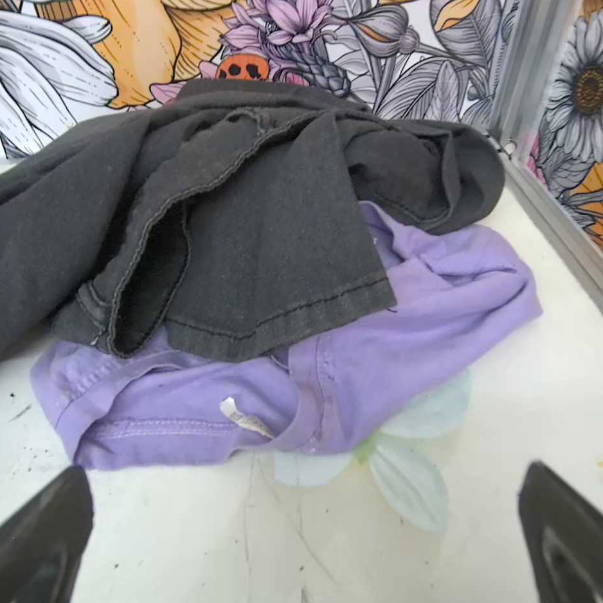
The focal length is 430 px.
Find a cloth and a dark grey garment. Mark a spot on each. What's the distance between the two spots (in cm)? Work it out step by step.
Cloth: pixel (134, 411), depth: about 23.0 cm
Dark grey garment: pixel (249, 243), depth: about 24.7 cm
Offset across the image: about 10.2 cm
Depth offset = 24.7 - 23.0 = 1.7 cm
Straight-line distance = sqrt(offset across the image^2 + depth offset^2) = sqrt(10.2^2 + 1.7^2) = 10.3 cm
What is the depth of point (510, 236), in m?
0.333
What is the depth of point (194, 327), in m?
0.244
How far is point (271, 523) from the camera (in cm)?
19.7
